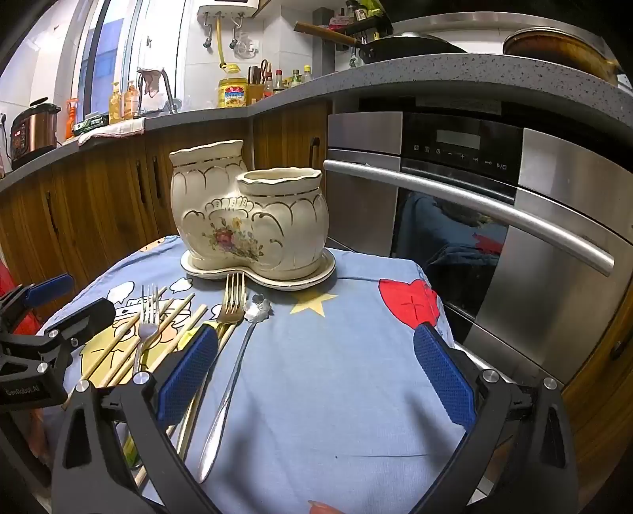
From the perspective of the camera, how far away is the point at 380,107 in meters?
0.447

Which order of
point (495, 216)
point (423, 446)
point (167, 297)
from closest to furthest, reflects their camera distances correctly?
1. point (423, 446)
2. point (495, 216)
3. point (167, 297)

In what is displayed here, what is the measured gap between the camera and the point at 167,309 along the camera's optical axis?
220mm

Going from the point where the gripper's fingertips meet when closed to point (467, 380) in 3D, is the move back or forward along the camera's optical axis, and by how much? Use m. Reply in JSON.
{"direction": "back", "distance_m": 0.065}

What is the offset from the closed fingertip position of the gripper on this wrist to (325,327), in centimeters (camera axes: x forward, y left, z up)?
(7.7, -0.9, -2.3)

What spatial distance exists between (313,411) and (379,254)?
36.2cm

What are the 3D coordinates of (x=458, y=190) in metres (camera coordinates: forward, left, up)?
(0.244, -0.171, 0.082)

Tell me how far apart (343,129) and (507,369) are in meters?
0.518

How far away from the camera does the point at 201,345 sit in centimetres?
9.2

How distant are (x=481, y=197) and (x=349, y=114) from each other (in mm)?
305

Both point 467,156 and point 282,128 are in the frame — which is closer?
point 467,156

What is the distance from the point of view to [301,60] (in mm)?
1011

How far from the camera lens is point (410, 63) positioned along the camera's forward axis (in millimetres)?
236

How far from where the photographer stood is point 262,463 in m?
0.099

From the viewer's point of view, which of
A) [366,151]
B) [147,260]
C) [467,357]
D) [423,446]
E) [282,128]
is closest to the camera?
[467,357]

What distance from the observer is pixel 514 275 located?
0.769ft

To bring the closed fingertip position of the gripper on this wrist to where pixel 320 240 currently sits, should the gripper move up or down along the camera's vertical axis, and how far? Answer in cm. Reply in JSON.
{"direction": "up", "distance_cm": 5.4}

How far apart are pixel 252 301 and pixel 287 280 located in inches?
1.57

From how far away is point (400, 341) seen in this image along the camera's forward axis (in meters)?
0.188

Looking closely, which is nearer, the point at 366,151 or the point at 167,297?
the point at 167,297

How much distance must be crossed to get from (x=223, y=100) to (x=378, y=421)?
4.439 feet

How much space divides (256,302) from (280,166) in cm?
57.6

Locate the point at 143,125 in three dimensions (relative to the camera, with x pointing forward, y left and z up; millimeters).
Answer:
(555, 551, 434)

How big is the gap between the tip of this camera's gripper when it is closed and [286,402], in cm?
6.2

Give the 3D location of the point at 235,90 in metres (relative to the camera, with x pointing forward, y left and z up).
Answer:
(0.976, 0.402, 0.864)

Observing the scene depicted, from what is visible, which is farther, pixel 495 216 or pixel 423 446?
pixel 495 216

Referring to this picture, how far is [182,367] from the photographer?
0.245ft
